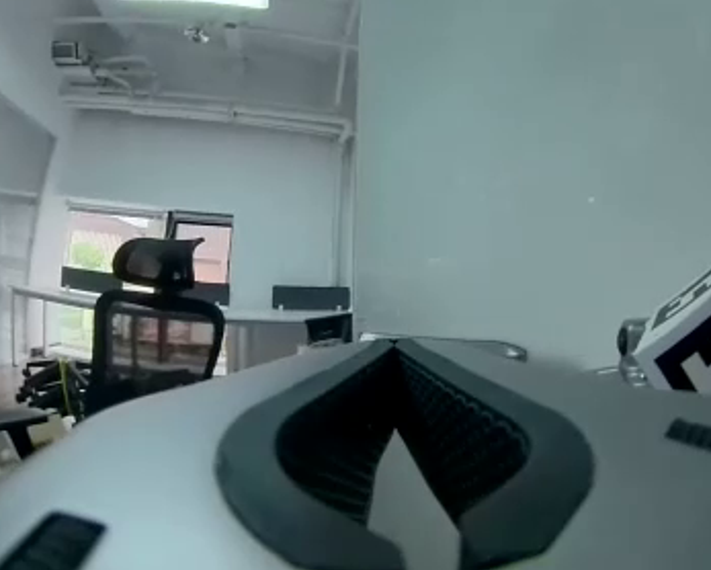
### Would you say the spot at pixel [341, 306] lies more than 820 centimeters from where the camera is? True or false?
false

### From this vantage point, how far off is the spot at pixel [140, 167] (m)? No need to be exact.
approximately 3.13 meters

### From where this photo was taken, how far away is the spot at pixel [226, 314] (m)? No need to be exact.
approximately 3.13 meters

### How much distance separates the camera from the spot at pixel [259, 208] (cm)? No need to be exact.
approximately 342 centimeters

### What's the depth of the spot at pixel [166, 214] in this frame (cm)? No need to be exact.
approximately 331 centimeters

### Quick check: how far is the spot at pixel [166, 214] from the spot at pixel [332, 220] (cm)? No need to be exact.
approximately 194 centimeters

